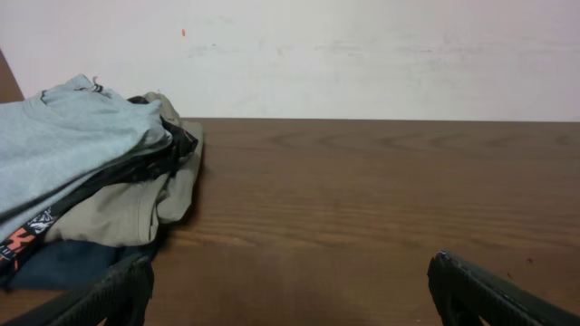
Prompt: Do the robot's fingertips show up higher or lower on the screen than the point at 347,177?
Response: lower

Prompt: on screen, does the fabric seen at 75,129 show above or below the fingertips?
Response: above

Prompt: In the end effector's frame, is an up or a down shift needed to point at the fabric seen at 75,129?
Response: down

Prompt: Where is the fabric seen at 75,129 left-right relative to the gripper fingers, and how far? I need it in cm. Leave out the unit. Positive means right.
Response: -21.4

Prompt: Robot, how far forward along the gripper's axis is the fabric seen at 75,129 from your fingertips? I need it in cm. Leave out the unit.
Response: 20.3

